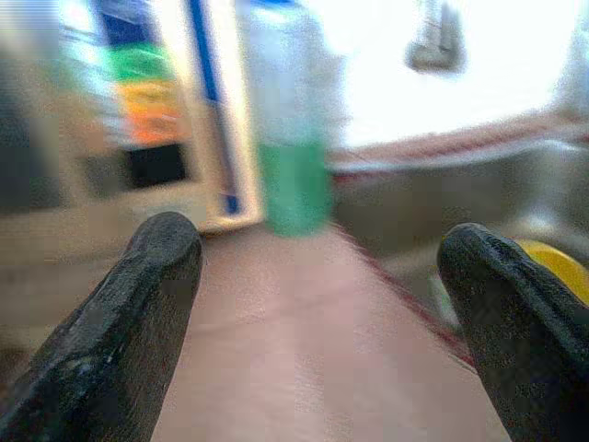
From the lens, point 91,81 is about 21.9 cm away.
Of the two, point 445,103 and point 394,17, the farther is point 445,103.
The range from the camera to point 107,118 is 23.0 cm.
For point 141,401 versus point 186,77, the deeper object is point 186,77.
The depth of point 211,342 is 22.0 cm.
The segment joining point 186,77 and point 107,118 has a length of 5.5 cm.
